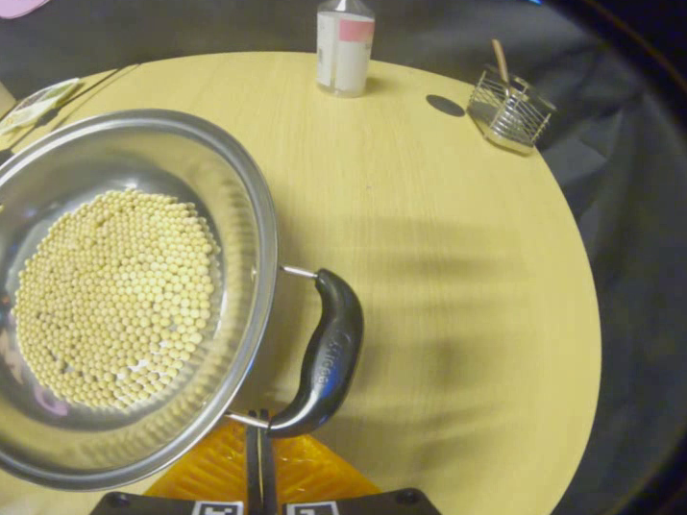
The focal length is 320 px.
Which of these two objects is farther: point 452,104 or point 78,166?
point 452,104

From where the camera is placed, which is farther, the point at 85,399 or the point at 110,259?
the point at 110,259

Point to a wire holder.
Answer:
(509, 112)

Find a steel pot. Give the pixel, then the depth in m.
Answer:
[97,296], 0.170 m

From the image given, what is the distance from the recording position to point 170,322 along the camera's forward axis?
0.571ft

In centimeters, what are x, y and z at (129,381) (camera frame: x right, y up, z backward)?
(-13.4, -9.0, -14.7)

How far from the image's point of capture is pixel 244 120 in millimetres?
298

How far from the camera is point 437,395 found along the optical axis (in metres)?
0.19

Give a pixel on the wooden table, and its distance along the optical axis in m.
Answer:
(460,257), 0.248 m

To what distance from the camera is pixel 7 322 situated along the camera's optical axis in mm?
134

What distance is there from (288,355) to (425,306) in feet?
0.34

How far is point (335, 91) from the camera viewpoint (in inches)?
13.23

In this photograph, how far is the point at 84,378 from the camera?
139 millimetres

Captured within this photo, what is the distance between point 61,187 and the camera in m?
0.18

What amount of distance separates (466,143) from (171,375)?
1.319 feet

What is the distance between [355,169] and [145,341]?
238 mm

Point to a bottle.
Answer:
(343, 36)

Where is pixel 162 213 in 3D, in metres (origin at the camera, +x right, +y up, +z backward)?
(-0.136, 0.042, -0.206)

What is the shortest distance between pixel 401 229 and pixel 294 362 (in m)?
0.14

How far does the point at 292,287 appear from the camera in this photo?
8.22 inches

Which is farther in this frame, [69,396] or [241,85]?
[241,85]
